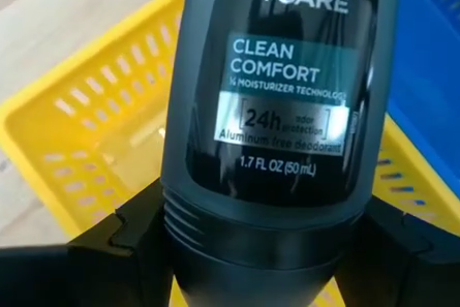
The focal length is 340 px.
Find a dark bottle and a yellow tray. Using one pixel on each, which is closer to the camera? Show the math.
Dark bottle: at (278, 101), depth ≈ 6.1 cm
Yellow tray: at (81, 125), depth ≈ 15.1 cm
Compare the depths: 6.1 < 15.1
Closer to the camera: dark bottle
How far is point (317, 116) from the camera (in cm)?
6.1
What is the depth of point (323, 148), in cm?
6.2
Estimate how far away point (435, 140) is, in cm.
18.8
